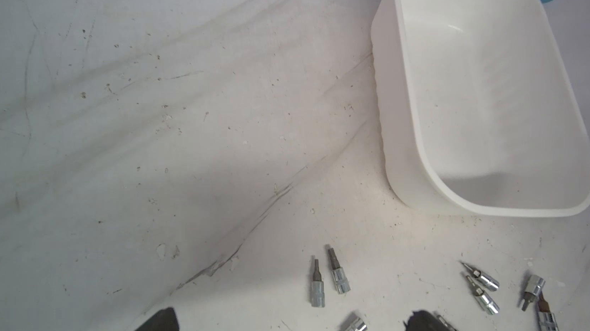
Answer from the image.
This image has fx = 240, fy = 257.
### Distance from the jaw tips to the white storage box at <487, 145> along the approach axis? (in centimeters)
19.1 centimetres

### How should I move — left/right, up/down — so the gripper aims at the white storage box at <487, 145>? (in centimeters)
right 21.0 centimetres / up 0.7 centimetres

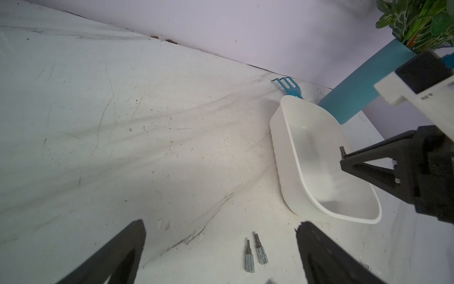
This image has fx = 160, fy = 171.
### Distance from the jaw tips to the white storage box at <322, 191> along the approach axis? (in centimeters)
18.2 centimetres

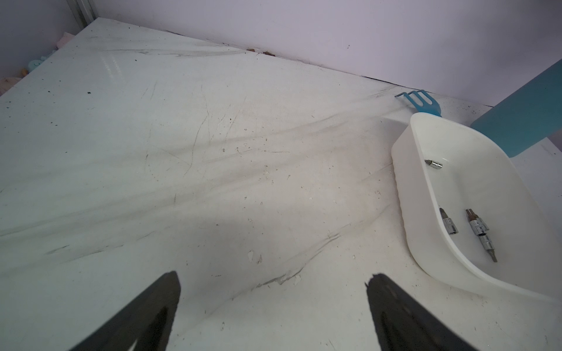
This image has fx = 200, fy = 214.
### Distance from the jaw tips to the white storage box at <477, 182> along the approach axis? (in centimeters)
22.7 centimetres

